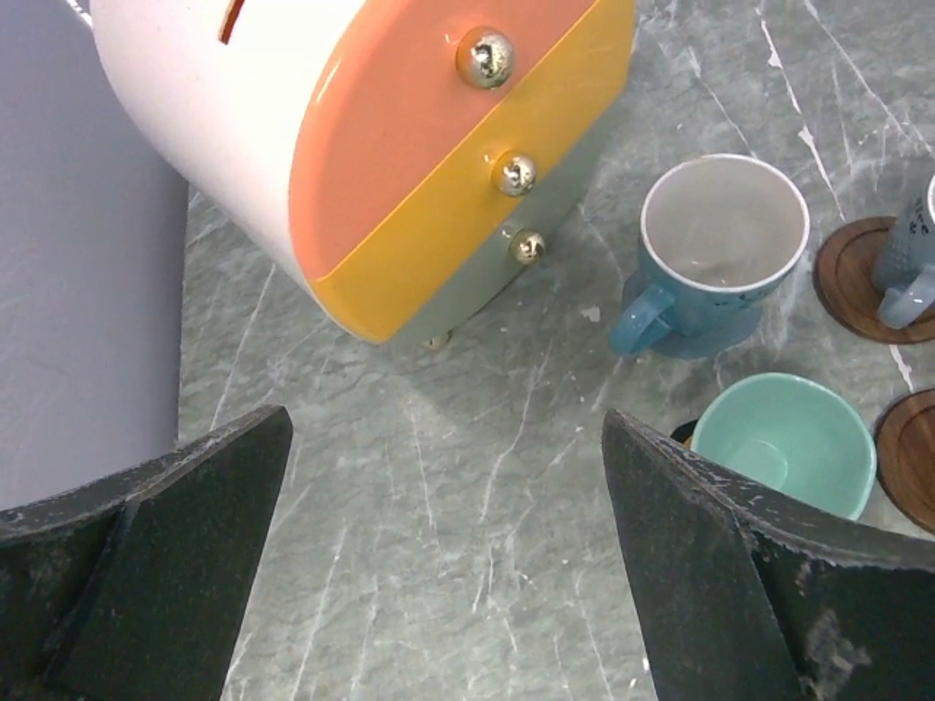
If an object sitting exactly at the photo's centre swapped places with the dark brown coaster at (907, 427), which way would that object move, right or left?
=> right
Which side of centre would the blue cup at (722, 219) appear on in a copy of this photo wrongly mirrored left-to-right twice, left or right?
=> right
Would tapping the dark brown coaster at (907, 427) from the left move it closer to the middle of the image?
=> no
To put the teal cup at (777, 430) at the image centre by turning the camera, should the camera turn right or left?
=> right
